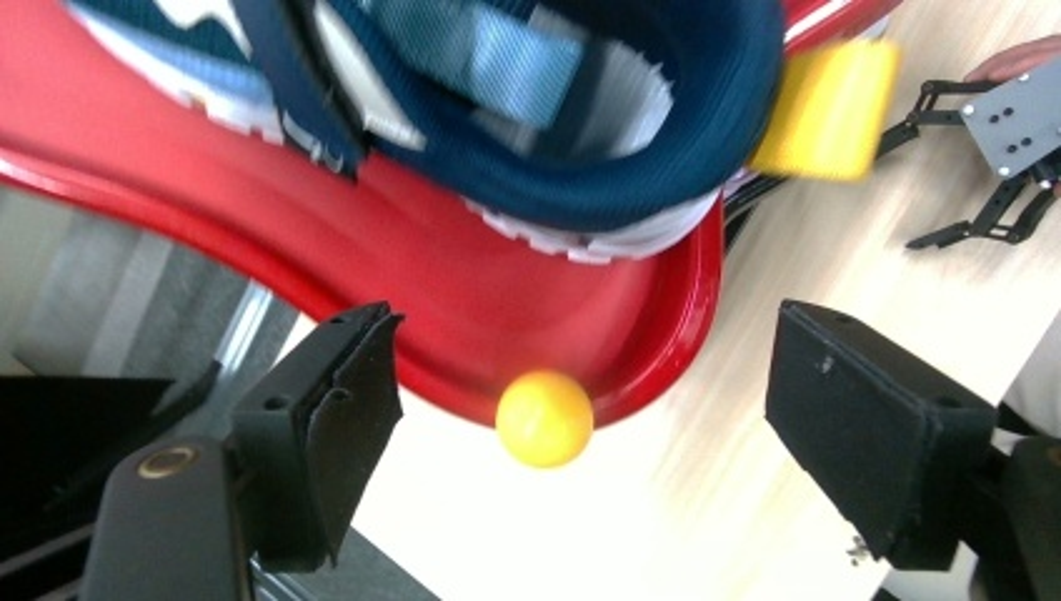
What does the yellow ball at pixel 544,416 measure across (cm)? 3.1 cm
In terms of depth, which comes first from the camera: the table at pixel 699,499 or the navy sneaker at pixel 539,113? The navy sneaker
